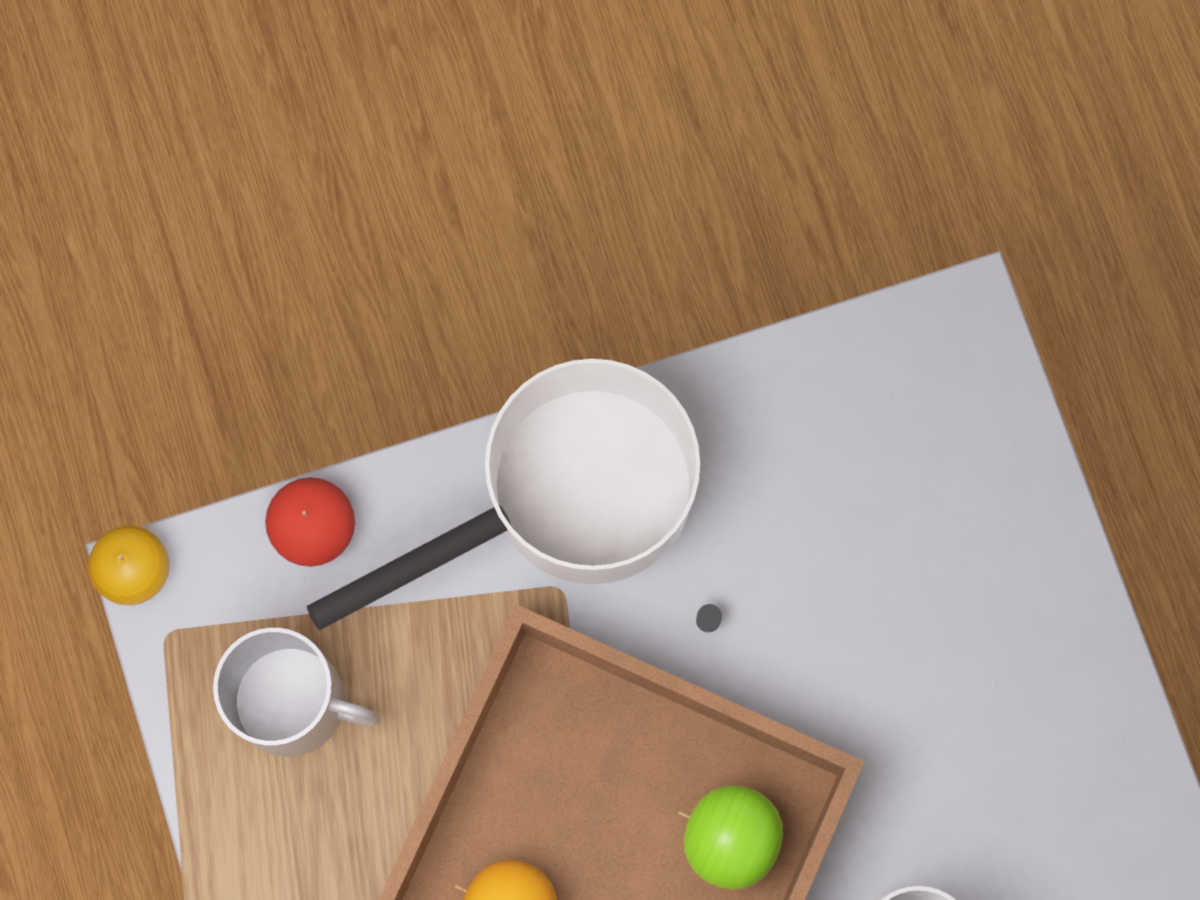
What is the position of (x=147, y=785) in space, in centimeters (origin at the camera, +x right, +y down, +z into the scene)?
(-50.1, 37.1, 282.6)

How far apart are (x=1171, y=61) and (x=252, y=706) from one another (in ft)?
4.87

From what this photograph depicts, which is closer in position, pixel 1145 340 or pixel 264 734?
pixel 264 734

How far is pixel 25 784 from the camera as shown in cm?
282.6

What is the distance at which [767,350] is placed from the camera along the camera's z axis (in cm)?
213.7

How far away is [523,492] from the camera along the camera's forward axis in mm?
2109

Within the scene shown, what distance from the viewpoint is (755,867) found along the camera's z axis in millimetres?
1981

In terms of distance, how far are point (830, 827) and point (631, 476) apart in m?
0.34

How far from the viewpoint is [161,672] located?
2.08 metres

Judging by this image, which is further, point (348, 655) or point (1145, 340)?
point (1145, 340)

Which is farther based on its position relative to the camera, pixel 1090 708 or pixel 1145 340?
pixel 1145 340

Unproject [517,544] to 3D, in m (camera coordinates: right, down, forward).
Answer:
(-0.066, 0.076, 2.052)

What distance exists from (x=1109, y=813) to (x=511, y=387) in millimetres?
1062

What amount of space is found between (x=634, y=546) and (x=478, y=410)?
2.748 feet

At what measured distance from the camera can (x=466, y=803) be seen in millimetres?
2058

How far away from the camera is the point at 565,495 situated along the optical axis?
83.00 inches

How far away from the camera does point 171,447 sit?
9.522 feet
